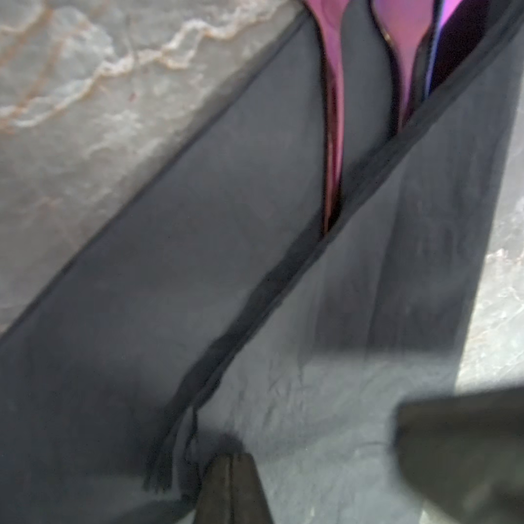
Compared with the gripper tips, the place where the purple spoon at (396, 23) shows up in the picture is higher.
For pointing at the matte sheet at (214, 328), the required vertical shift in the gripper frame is up.
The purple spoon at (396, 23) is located 4.8 inches from the end effector's fingertips.
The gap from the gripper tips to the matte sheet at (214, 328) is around 1.7 inches.
